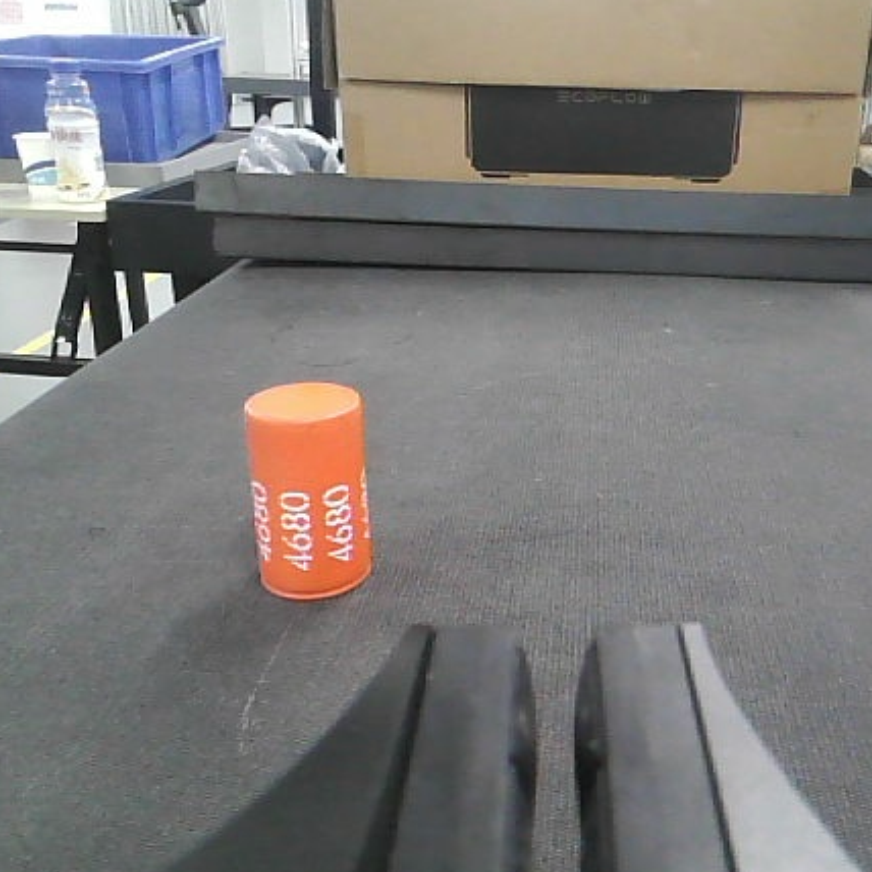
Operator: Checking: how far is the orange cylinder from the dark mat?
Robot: 27.0 cm.
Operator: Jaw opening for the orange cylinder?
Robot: 4.4 cm.
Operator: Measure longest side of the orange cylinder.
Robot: 9.0 cm.
